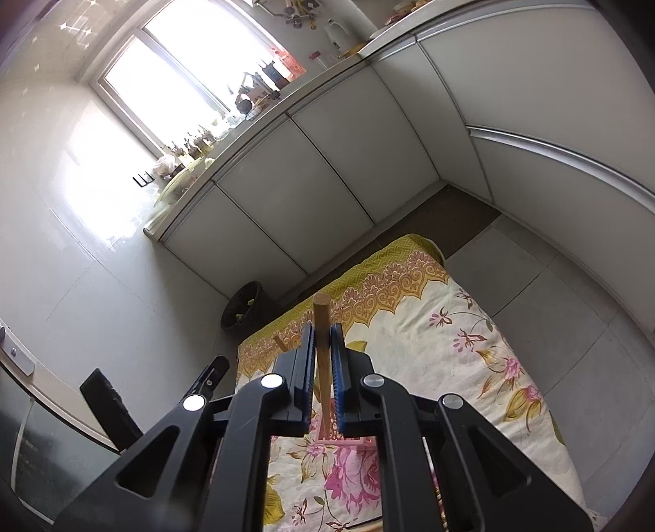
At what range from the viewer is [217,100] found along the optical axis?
1.239 m

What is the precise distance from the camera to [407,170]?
103.4cm

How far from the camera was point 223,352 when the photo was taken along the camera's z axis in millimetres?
969

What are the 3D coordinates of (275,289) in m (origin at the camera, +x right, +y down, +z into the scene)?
(-0.240, 0.094, 1.254)

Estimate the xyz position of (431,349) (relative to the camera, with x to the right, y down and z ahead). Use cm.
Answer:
(18.5, 13.4, 38.8)

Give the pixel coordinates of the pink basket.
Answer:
[348,442]

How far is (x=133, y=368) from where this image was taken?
562 millimetres

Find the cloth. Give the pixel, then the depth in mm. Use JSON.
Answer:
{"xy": [450, 348], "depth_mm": 365}

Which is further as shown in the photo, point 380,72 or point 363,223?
point 363,223

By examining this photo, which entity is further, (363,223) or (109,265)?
(363,223)

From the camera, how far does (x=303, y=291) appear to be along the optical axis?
1.286 m

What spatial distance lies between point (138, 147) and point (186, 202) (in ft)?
2.886

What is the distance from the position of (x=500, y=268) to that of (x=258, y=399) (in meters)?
0.876

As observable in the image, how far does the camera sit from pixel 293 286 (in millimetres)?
1263

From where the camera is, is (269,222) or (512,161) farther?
(269,222)

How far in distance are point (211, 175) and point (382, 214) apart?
77.7 centimetres

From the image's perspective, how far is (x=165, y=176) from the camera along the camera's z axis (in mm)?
1310

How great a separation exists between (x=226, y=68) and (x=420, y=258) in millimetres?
1615

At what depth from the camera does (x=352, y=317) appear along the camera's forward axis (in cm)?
55.6
